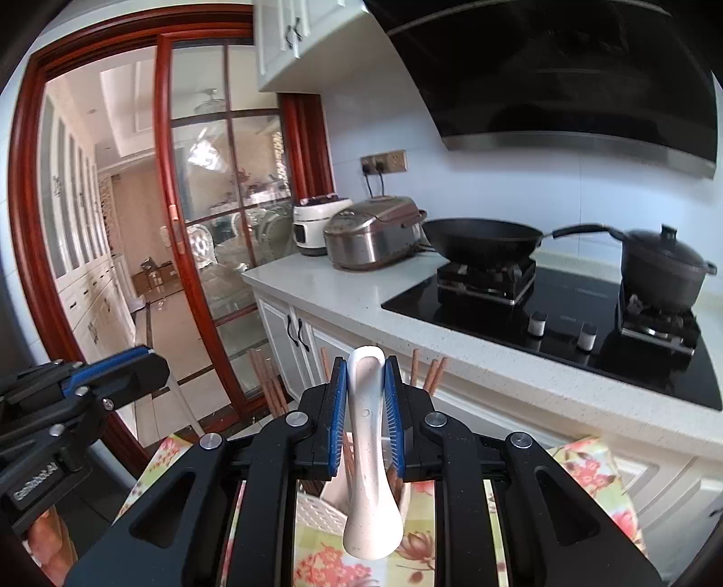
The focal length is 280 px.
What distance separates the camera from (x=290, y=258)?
1221mm

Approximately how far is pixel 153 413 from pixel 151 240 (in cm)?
438.3

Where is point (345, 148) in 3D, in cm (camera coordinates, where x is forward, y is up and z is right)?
(122.7, 74.0, -8.6)

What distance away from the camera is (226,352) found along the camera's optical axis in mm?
1297

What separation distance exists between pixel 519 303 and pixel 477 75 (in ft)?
1.97

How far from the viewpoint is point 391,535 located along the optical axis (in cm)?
8.5

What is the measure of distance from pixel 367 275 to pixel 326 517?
710mm

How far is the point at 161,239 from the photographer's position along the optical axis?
442.9 centimetres

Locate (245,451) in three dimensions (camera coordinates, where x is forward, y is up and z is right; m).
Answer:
(0.069, -0.046, -0.035)

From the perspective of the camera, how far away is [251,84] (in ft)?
3.34

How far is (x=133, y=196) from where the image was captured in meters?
3.65

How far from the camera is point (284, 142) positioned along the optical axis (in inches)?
49.81

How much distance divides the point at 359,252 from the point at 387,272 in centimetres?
11.0

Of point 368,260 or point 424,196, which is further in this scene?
point 424,196

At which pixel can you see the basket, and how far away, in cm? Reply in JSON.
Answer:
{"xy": [316, 506], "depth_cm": 20.5}

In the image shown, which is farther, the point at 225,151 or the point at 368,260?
the point at 225,151

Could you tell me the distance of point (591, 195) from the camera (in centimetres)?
57.0

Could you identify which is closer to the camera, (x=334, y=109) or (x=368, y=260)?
(x=368, y=260)
